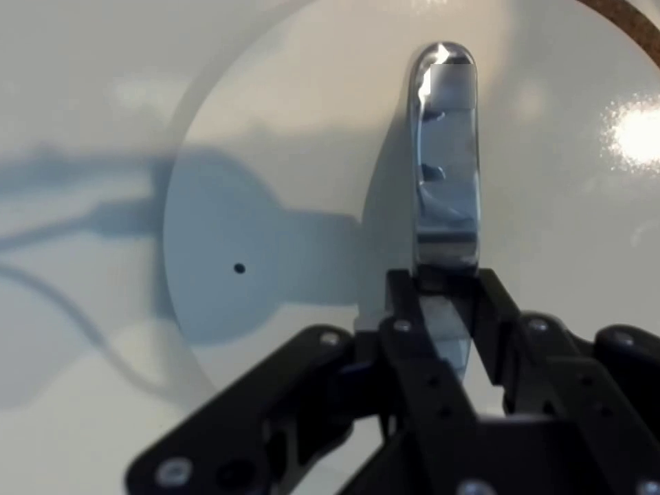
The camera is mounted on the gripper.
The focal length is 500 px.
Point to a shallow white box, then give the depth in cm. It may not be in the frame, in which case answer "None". None
